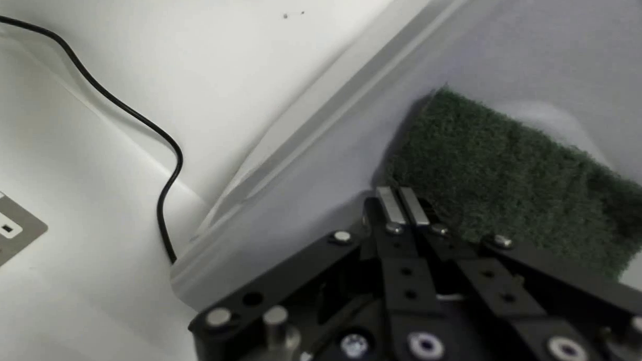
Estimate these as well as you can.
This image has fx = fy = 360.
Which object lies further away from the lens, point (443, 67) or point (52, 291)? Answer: point (52, 291)
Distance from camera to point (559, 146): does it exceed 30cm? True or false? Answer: False
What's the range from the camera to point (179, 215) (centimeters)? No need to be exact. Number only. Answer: 45
